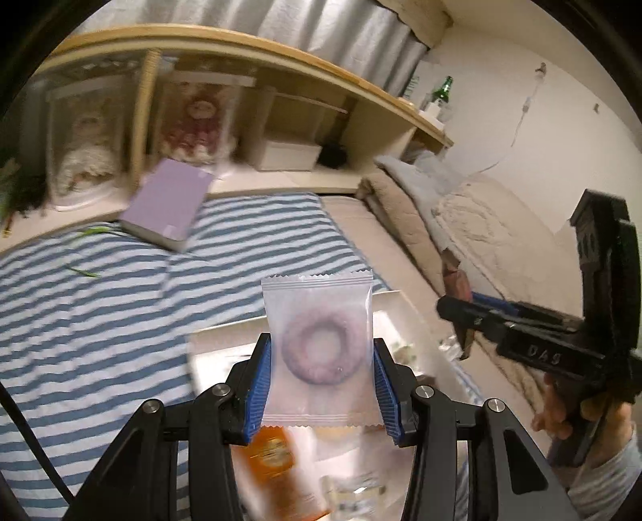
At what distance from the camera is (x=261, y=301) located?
31.2 cm

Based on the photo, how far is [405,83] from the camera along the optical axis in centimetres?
76.1

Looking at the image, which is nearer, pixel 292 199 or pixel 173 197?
pixel 173 197

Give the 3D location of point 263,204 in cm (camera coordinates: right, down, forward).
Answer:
(-10.8, -13.4, 42.7)

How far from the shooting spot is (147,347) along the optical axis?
204 mm

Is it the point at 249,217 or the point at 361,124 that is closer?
the point at 249,217

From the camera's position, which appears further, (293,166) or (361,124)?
(361,124)

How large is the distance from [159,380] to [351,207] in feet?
1.870

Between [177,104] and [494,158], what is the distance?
3.303ft

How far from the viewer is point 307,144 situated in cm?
53.7

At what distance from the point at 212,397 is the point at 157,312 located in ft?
0.728

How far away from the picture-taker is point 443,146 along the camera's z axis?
77.2 centimetres

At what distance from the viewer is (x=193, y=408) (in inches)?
2.44

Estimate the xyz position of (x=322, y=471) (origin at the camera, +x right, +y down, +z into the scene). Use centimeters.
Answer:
(-0.2, 19.6, 20.0)

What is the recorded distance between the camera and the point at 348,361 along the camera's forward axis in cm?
10.8

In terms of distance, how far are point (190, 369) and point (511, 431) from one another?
0.849 ft

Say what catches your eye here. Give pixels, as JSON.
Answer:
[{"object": "pink ring-shaped snack", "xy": [319, 353]}]

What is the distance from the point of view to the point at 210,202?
374 millimetres
